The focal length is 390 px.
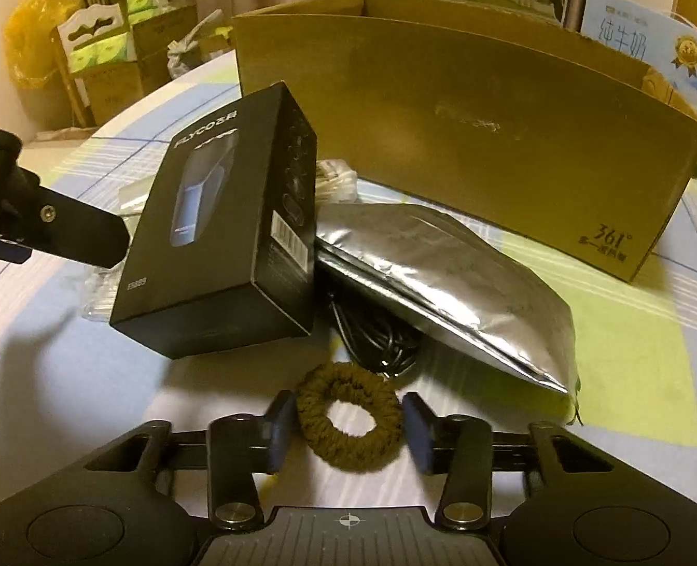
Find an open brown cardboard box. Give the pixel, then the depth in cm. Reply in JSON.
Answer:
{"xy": [458, 130], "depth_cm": 22.5}

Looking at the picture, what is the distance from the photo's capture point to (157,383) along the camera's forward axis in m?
0.173

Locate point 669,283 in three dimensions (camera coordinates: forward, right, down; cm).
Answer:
(22.4, 24.8, -0.4)

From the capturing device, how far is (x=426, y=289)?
0.500ft

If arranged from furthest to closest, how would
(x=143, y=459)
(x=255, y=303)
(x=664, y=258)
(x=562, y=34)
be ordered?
(x=562, y=34) → (x=664, y=258) → (x=255, y=303) → (x=143, y=459)

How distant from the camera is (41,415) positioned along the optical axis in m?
0.153

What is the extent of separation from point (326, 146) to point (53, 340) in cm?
23.9

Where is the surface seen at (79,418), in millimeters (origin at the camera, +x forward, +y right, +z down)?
(155, -139, 67)

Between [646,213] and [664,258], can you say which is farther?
[664,258]

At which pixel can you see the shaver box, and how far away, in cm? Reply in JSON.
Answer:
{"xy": [224, 239], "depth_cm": 13.4}

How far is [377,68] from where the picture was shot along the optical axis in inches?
8.70

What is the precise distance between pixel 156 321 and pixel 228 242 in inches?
1.77

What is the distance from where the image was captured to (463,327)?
14.1cm

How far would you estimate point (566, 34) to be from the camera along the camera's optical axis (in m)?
0.284

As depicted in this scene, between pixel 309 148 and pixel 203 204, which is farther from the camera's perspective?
pixel 309 148

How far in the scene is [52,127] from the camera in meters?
1.173

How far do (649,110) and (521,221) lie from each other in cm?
11.9

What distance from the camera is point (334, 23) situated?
8.28 inches

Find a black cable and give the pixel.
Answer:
(375, 338)

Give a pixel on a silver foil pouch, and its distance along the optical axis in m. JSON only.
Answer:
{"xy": [448, 286], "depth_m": 0.151}

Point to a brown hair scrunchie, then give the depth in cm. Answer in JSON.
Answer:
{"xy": [349, 416], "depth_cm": 16.4}

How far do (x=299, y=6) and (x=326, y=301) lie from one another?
0.945ft
